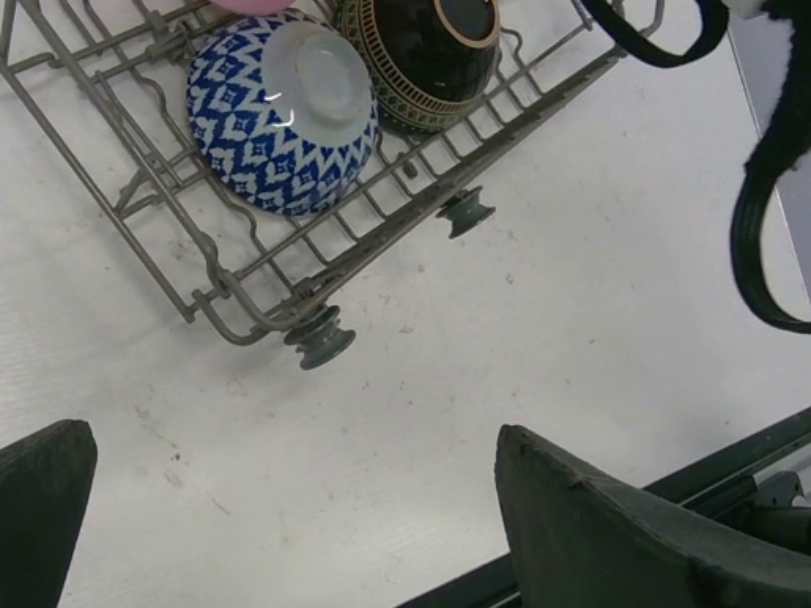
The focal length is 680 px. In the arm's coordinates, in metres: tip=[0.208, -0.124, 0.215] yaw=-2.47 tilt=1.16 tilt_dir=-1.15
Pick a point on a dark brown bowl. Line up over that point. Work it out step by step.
Dark brown bowl: at (419, 18)
Spot straight below the gripper: (92, 471)
Error right in the image ≈ 0.153 m
Error up in the image ≈ 0.263 m
Image right, in the arm's axes = (cos(yaw), sin(yaw)) = (cos(-2.47), sin(-2.47)) = (-0.783, -0.622)
Image up, in the arm's axes = (-sin(yaw), cos(yaw)) = (0.622, -0.783)
Move = error right × image right + error up × image up = 0.153 × (-0.783, -0.622) + 0.263 × (0.622, -0.783) = (0.044, -0.301) m
New position = tip + move = (0.208, -0.124) + (0.044, -0.301) = (0.252, -0.425) m
Length of the move = √(0.044² + (-0.301)²) = 0.304 m
Lined up already (within 0.02 m)? 0.304 ≥ 0.02, so no
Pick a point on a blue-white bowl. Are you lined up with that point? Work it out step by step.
Blue-white bowl: at (279, 96)
Spot straight below the gripper: (92, 471)
Error right in the image ≈ 0.067 m
Error up in the image ≈ 0.188 m
Image right, in the arm's axes = (cos(yaw), sin(yaw)) = (cos(-2.47), sin(-2.47)) = (-0.783, -0.622)
Image up, in the arm's axes = (-sin(yaw), cos(yaw)) = (0.622, -0.783)
Move = error right × image right + error up × image up = 0.067 × (-0.783, -0.622) + 0.188 × (0.622, -0.783) = (0.064, -0.189) m
New position = tip + move = (0.208, -0.124) + (0.064, -0.189) = (0.272, -0.313) m
Length of the move = √(0.064² + (-0.189)²) = 0.200 m
Lined up (within 0.02 m)? 0.200 ≥ 0.02, so no
